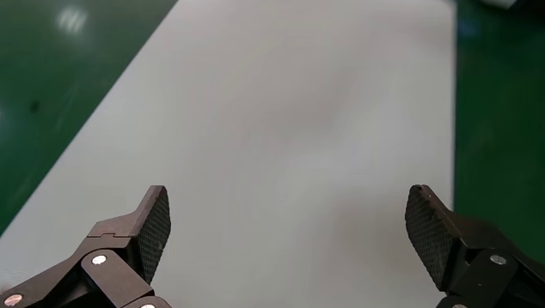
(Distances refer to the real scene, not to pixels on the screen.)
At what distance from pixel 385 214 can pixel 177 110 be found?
36.1 centimetres

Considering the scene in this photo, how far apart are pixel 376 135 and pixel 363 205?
5.64 inches

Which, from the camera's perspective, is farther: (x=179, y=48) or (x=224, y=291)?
(x=179, y=48)

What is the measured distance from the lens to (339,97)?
2.243ft

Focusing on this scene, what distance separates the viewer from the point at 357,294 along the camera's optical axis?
1.602ft

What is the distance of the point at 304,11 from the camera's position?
0.804 metres

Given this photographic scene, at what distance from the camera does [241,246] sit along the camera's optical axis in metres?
0.493

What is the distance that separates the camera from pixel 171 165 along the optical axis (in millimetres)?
539

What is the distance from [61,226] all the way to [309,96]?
440 millimetres

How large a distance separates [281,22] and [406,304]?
563mm

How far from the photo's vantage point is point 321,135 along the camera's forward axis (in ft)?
2.055

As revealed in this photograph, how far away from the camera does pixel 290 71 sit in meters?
0.695

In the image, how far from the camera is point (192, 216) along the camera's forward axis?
502mm

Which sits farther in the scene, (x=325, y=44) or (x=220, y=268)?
(x=325, y=44)

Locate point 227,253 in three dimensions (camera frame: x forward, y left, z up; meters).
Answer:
(0.483, 0.060, -0.131)

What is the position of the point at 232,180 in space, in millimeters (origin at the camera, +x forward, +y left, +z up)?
(545, 59, -39)

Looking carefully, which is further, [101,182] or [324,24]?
[324,24]

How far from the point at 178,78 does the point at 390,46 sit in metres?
0.442

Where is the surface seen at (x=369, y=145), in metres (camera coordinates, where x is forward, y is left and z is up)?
(0.633, -0.160, 0.014)

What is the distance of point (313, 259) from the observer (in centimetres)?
50.3

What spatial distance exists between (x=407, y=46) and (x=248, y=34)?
333 millimetres
